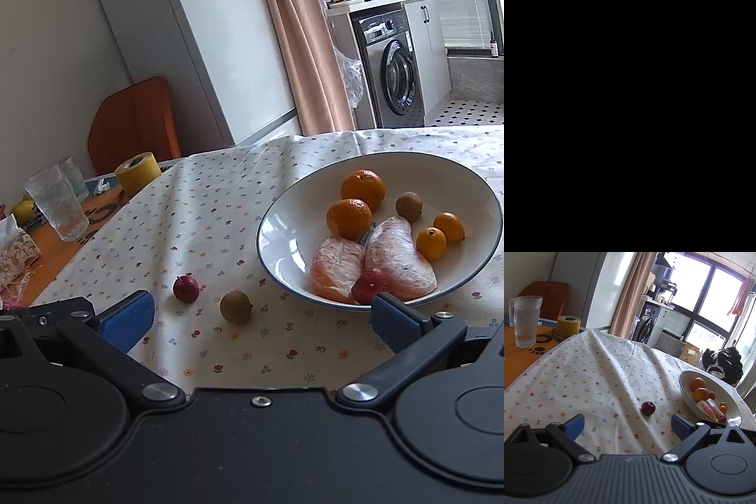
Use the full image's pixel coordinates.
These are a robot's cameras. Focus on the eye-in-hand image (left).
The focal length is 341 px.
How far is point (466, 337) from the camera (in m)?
0.075
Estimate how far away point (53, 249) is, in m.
0.505
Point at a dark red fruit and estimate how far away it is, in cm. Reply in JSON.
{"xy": [186, 287], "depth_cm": 29.4}
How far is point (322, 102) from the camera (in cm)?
121.4
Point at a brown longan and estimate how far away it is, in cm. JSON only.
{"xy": [408, 206], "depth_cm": 27.7}
